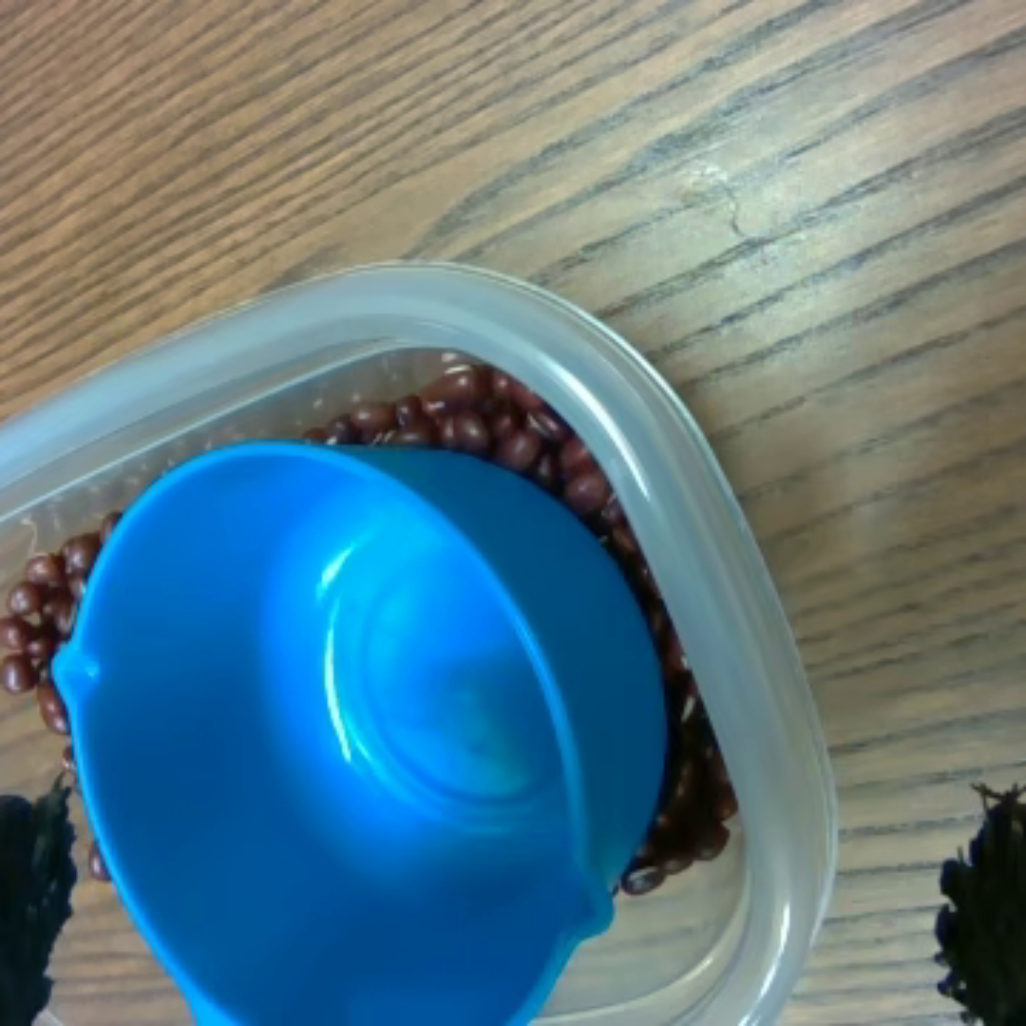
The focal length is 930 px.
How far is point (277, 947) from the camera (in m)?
0.145
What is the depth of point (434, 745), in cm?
16.7
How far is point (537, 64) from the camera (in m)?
0.171
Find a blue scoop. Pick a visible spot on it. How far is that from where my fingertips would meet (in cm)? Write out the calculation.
Where the fingertips would meet: at (523, 849), depth ≈ 9.5 cm
Blue scoop: at (357, 668), depth ≈ 17.0 cm
Forward = object depth − fingertip depth = 17.0 − 9.5 = 7.5 cm
Right of the fingertips ≈ -3.1 cm
Down from the fingertips ≈ -0.6 cm
Straight-line distance = √(forward² + right² + down²) = √(7.5² + (-3.1)² + (-0.6)²) = 8.1 cm
